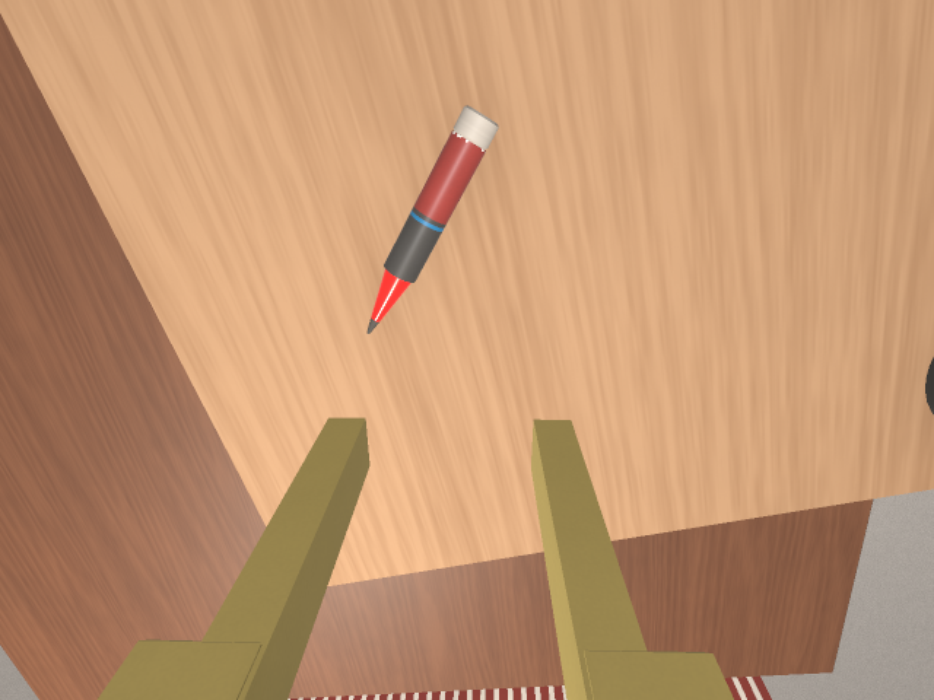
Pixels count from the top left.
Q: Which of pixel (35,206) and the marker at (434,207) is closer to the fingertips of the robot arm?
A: The marker at (434,207).
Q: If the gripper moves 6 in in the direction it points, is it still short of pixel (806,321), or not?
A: No.
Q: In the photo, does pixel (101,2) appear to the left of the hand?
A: Yes.
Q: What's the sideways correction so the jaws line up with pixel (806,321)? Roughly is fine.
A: Right: 7 in.
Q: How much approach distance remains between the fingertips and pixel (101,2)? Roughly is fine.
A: Around 4 in.
